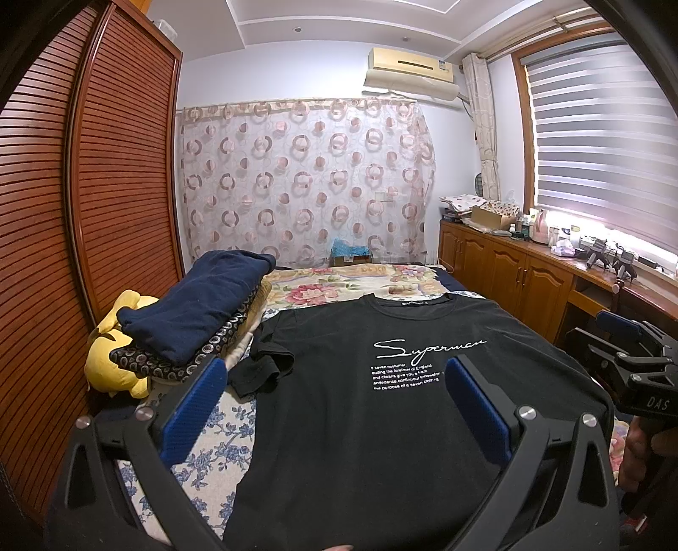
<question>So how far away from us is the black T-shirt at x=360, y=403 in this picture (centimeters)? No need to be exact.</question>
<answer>28 centimeters.</answer>
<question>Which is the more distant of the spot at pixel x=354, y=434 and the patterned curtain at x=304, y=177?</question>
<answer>The patterned curtain at x=304, y=177.</answer>
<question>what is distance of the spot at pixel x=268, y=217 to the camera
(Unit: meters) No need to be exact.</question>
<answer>2.13 meters.</answer>
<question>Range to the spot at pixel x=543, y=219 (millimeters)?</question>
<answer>1324 millimeters.</answer>
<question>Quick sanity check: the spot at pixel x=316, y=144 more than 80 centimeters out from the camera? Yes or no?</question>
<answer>Yes.</answer>
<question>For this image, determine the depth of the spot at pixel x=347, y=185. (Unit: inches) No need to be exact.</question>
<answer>84 inches.</answer>
